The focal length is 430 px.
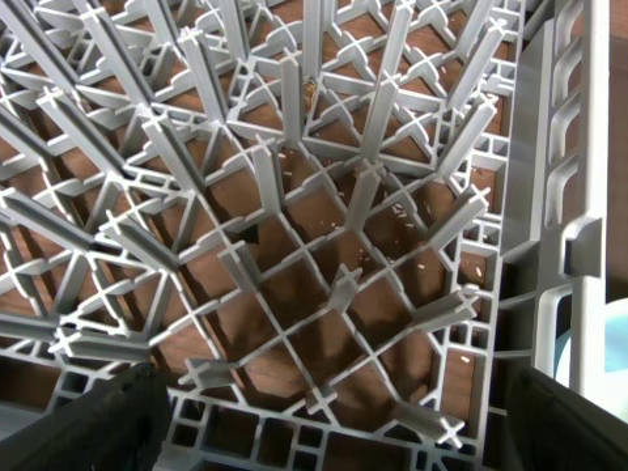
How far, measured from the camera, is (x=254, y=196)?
0.29 m

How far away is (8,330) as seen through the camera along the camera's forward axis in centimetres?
21.9

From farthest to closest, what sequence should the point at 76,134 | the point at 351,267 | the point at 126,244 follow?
1. the point at 351,267
2. the point at 76,134
3. the point at 126,244

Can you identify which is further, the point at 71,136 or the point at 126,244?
the point at 71,136

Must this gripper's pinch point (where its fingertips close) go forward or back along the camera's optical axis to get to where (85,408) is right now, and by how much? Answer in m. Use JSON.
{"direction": "back", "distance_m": 0.022}

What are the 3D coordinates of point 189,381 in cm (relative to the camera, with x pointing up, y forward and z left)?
(-8.6, 25.4, 7.3)

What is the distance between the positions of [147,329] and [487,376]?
8.10 inches

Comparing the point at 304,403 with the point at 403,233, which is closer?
the point at 304,403

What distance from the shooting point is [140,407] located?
90 millimetres

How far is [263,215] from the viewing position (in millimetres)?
278

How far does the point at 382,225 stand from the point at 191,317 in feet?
0.44

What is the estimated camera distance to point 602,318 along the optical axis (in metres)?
0.18

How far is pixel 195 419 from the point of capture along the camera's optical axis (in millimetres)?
249

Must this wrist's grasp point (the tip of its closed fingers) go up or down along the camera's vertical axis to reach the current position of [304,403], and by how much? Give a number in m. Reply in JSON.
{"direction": "down", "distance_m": 0.064}

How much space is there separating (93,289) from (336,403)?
165 mm

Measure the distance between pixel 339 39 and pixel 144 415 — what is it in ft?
1.00

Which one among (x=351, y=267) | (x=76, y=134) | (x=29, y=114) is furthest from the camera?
(x=29, y=114)

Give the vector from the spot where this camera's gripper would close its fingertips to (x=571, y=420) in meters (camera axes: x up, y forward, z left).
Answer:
(0.002, -0.025, -0.040)

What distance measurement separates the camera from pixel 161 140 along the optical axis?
21.6 centimetres

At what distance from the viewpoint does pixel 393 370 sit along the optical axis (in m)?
0.26

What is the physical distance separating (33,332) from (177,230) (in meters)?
0.10

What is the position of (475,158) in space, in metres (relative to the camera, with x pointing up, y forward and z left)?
(0.054, 0.296, -0.115)

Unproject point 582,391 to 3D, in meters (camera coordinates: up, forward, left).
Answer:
(-0.064, 0.167, -0.111)

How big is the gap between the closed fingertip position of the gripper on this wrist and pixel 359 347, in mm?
173

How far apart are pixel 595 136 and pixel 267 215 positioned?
0.19 m

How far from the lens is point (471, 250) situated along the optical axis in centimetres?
27.7

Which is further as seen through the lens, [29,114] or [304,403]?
[29,114]
